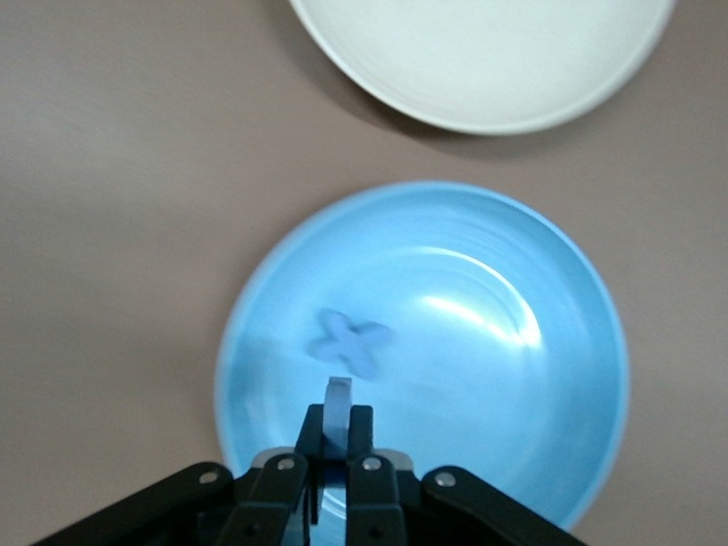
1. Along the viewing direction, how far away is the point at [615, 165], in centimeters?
Roughly 24.1 cm.
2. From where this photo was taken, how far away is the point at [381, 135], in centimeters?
Roughly 22.5 cm.
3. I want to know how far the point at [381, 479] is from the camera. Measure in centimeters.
Roughly 11.0 cm.
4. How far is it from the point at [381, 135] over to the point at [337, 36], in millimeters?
Roughly 50 mm.
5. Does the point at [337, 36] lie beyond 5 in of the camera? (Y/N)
Y.
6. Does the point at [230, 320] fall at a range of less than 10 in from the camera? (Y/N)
Y.
